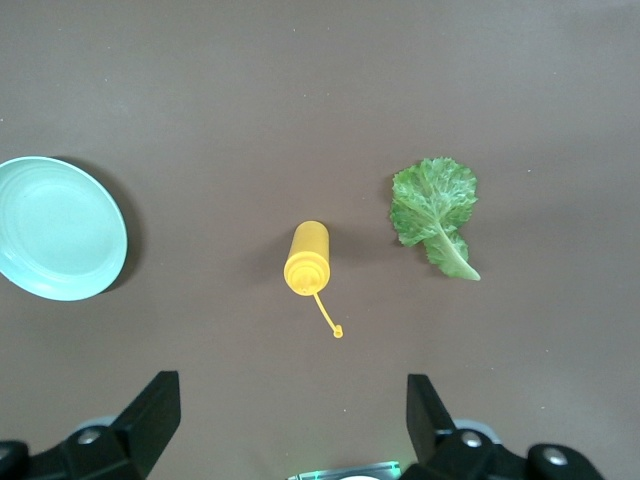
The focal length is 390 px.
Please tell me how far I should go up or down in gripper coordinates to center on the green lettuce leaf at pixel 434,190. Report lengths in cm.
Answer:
up 8.6
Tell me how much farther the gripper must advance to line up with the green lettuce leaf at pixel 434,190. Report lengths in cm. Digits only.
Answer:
33.9
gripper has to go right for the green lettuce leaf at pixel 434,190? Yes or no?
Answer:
yes
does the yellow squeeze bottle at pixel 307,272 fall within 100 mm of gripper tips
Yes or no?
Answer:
no
